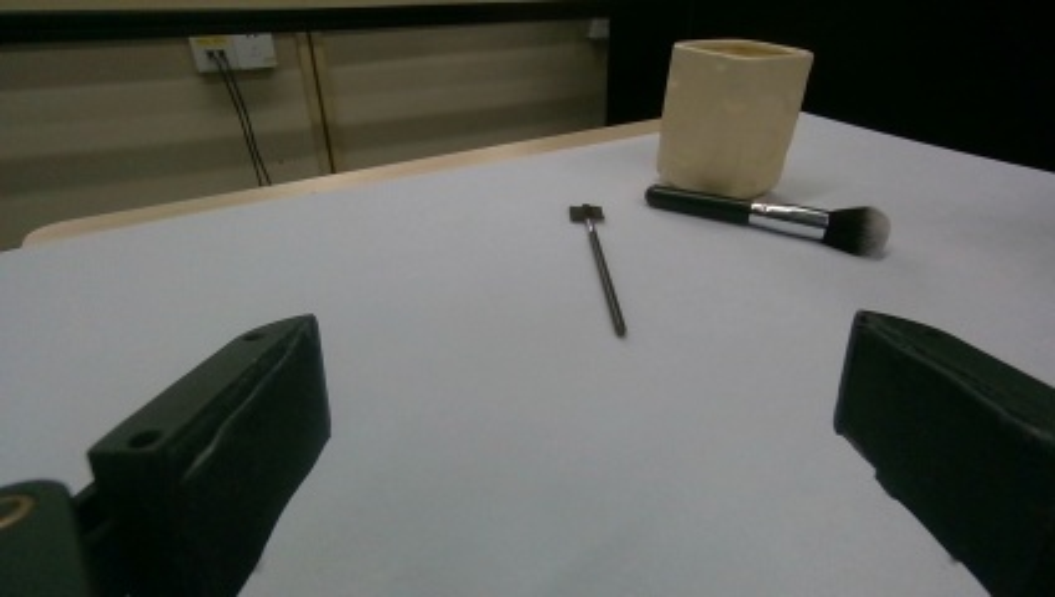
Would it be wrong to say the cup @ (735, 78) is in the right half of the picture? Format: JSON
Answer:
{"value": "no"}
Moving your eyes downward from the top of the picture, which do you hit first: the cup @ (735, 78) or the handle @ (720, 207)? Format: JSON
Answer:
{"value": "the cup"}
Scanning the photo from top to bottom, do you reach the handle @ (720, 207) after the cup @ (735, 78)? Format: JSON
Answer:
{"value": "yes"}
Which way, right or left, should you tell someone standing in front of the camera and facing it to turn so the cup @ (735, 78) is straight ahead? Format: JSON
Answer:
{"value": "left"}
